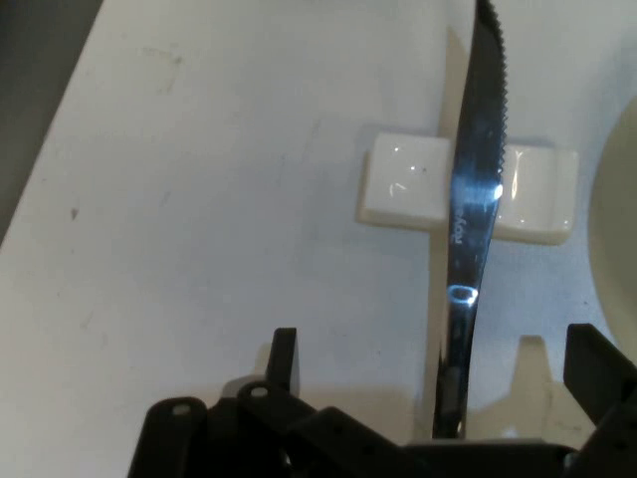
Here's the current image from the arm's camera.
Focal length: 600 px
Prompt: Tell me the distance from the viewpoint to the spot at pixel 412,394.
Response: 0.219 m

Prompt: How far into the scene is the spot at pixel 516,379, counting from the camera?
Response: 0.215 m

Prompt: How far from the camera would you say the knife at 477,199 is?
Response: 0.215 m

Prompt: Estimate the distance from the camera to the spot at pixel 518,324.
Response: 0.219 m

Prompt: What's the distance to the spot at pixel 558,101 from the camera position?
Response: 0.235 m

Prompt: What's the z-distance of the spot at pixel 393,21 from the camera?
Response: 0.253 m

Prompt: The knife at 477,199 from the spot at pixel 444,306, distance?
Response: 0.041 m

